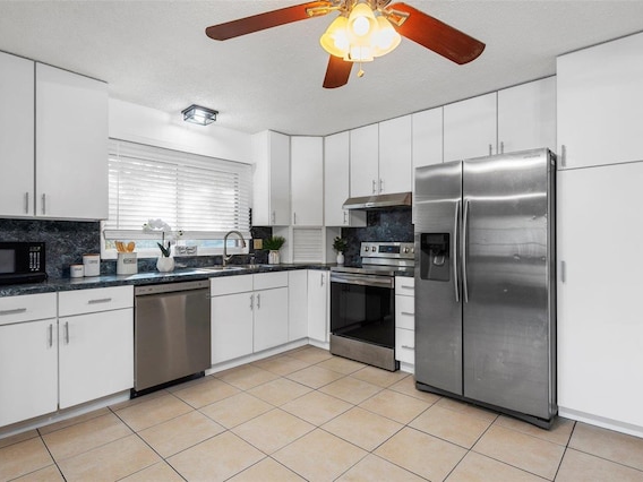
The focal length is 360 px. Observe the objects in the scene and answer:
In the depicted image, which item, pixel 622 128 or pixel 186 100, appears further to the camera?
pixel 186 100

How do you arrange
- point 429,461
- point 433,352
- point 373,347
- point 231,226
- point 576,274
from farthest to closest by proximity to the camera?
point 231,226 → point 373,347 → point 433,352 → point 576,274 → point 429,461

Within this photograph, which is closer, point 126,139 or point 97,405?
point 97,405

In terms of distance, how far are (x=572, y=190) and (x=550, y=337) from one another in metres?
1.00

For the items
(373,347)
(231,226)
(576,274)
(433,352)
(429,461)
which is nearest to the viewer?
(429,461)

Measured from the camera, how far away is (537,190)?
7.69ft

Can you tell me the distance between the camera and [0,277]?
2393 millimetres

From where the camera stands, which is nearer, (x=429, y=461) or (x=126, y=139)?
(x=429, y=461)

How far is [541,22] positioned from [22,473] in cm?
382

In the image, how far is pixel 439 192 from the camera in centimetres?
278

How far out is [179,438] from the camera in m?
2.25

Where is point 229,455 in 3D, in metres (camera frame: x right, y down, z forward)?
(-0.53, 1.24, 2.08)

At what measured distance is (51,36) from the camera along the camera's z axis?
2.25 m

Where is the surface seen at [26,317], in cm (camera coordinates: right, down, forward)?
(-186, 48, 228)

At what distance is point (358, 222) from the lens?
4214mm

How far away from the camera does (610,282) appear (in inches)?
90.0

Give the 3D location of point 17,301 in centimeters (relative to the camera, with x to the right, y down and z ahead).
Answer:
(-188, 38, 224)

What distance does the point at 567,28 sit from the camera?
7.11 feet

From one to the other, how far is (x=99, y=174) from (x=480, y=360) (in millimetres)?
3211

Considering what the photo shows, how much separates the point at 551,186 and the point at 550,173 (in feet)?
0.30

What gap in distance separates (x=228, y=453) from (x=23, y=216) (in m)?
2.12

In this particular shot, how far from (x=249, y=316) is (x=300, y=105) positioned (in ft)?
6.86

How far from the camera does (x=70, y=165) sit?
2697 mm
